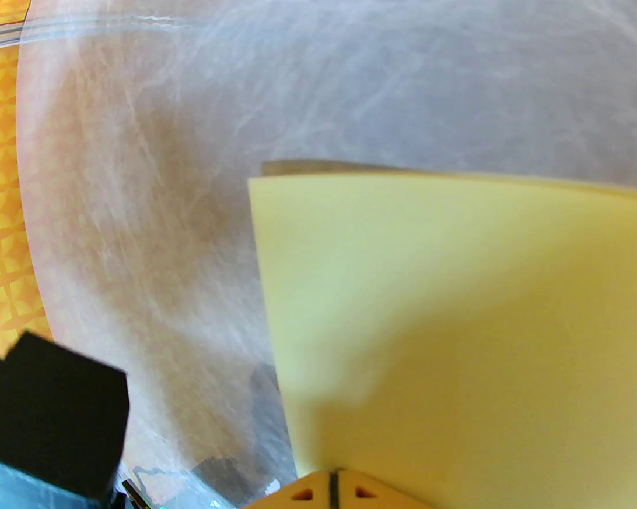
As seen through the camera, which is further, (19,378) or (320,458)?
(320,458)

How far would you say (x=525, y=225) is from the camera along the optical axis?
0.046 meters

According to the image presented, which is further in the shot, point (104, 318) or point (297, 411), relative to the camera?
point (104, 318)

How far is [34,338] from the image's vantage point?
0.245 feet

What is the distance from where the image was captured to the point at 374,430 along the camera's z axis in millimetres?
73

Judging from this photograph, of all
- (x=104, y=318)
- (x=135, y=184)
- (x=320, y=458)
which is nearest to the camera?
(x=320, y=458)

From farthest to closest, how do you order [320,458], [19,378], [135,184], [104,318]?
[104,318] → [135,184] → [320,458] → [19,378]

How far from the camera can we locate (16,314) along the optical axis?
471mm

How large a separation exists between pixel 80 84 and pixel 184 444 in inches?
7.25

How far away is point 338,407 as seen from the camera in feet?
0.258

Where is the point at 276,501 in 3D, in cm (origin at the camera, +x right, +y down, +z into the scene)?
(-0.9, 5.0, 6.8)

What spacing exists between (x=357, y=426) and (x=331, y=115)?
0.200ft

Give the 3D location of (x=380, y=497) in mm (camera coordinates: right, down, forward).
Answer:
(13, 51, 70)

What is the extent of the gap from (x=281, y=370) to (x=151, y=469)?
22.4cm

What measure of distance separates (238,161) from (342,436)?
2.53 inches

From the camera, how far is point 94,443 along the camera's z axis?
0.061m

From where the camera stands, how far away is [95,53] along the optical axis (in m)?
0.134

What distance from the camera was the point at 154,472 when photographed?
0.752 ft

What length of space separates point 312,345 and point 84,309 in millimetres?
220

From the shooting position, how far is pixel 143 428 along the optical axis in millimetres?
202

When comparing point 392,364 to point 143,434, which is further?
point 143,434

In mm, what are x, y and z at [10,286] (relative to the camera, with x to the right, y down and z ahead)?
(-490, 40, 464)

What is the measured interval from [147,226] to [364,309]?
0.280 ft
